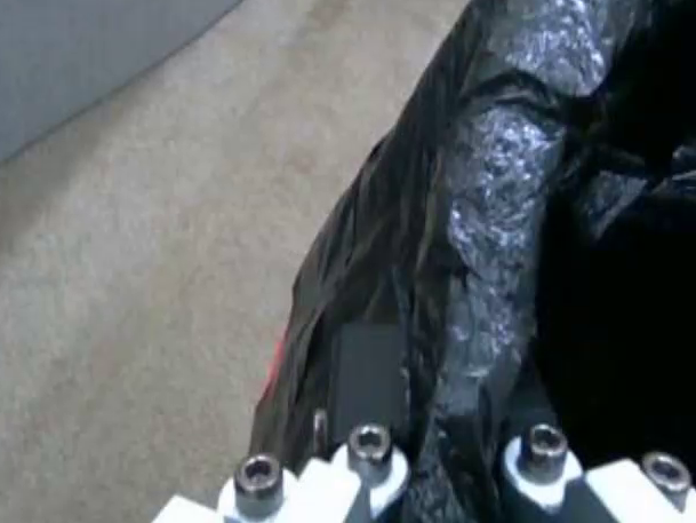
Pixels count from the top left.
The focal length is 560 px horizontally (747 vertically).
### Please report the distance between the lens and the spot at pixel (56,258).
20.8 inches

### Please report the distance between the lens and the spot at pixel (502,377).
3.8 inches

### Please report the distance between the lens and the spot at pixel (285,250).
24.2 inches

